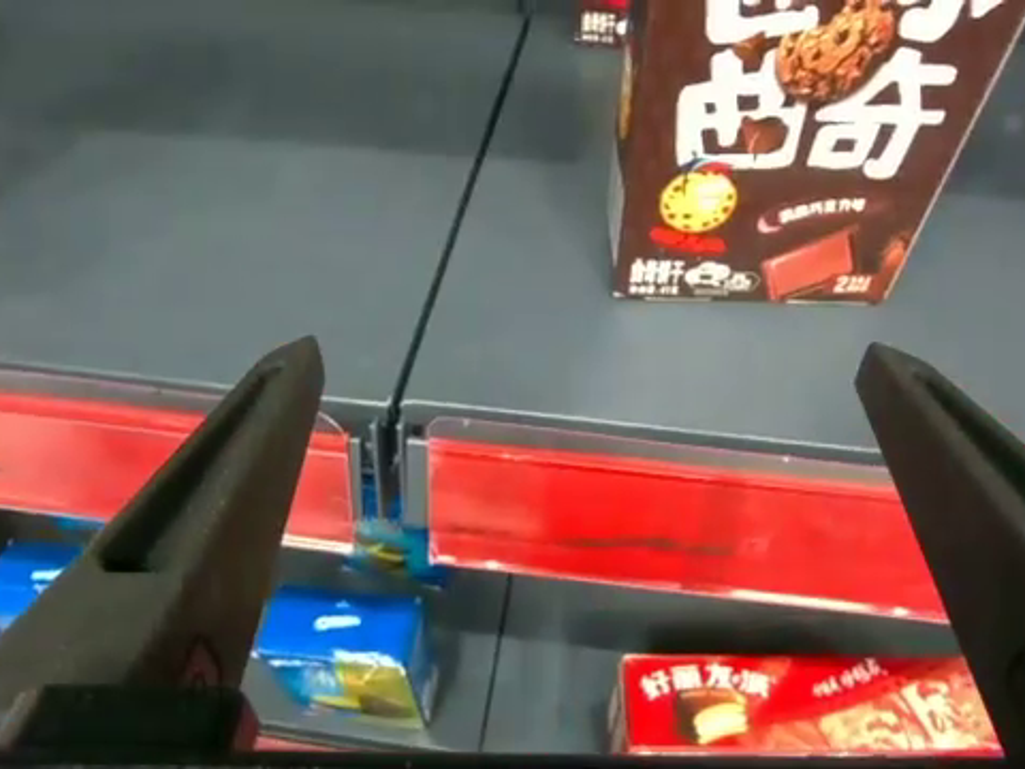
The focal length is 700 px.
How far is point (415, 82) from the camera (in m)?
0.333
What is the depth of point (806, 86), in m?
0.182
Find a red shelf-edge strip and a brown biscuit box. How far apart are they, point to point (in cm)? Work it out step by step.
Red shelf-edge strip: pixel (774, 537), depth ≈ 19.5 cm
Brown biscuit box: pixel (801, 103), depth ≈ 18.5 cm
Difference in the image plane ≈ 11.8 cm
Depth difference = 19.5 - 18.5 = 1.0 cm
Straight-line distance = sqrt(difference in the image plane^2 + depth difference^2) = sqrt(11.8^2 + 1.0^2) = 11.8 cm
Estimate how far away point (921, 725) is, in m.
0.423
